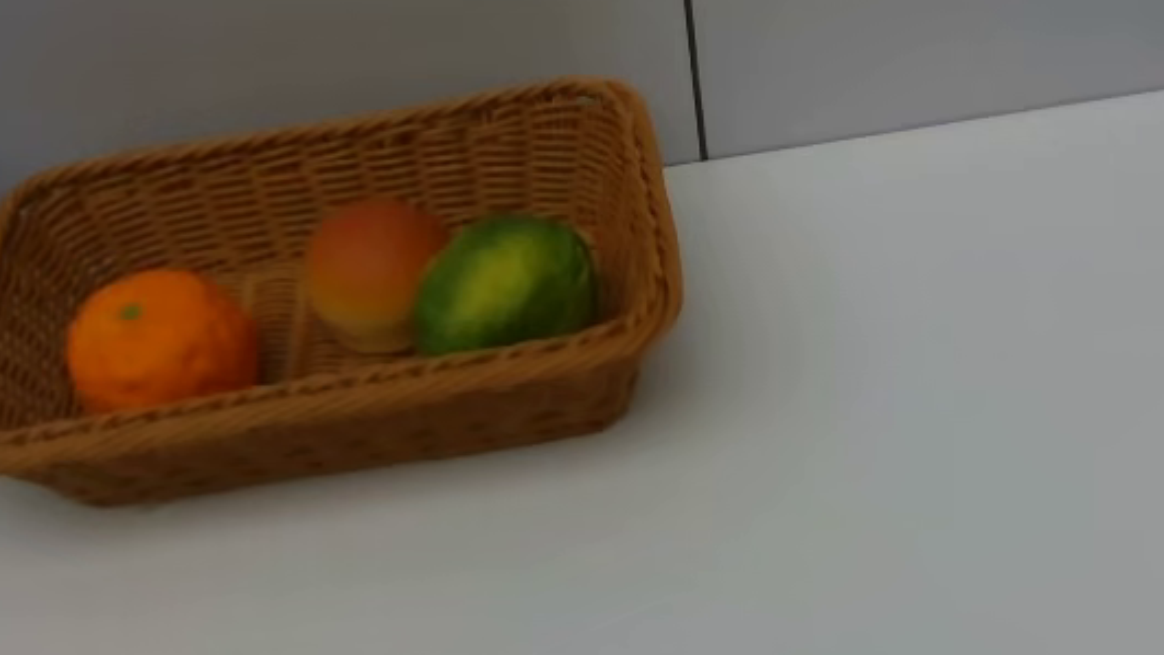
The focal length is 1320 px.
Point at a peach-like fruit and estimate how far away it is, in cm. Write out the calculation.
Position in the image: (369, 266)
Edge pixels: (342, 331), (394, 200)
Size in the image = sqrt((394 - 342)^2 + (331 - 200)^2) = 141 px
Actual size: about 6.0 cm
Distance = focal length * actual size / size in the image = 1320 * 6.0 / 141 = 56.2 cm
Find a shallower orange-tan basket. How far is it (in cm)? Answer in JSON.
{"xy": [303, 419], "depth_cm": 47.6}
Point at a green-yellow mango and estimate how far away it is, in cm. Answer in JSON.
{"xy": [503, 285], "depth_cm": 50.2}
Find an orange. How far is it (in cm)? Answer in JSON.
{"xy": [158, 336], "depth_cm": 50.6}
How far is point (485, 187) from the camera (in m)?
0.624
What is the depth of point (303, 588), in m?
0.505
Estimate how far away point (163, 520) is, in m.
0.541
